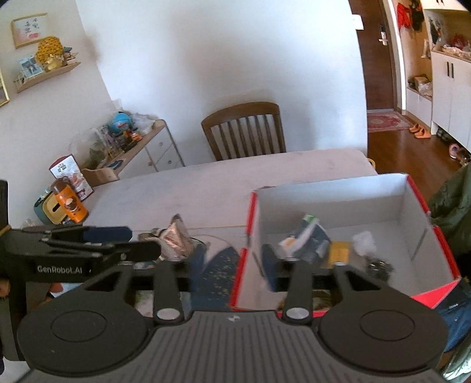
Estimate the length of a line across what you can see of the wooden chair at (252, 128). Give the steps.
Physical size ≈ 43.9 cm
Edge pixels: (205, 135), (282, 125)
Apparent size = √((282 - 205)² + (135 - 125)²) = 78 px
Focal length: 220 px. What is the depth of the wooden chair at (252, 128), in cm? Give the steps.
Depth = focal length × physical size / apparent size = 220 × 43.9 / 78 = 123.8 cm
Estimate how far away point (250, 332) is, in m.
0.048
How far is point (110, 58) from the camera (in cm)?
109.8
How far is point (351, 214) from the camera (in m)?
0.359
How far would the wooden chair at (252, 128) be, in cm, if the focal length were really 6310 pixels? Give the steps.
Depth = focal length × physical size / apparent size = 6310 × 43.9 / 78 = 3551.4 cm
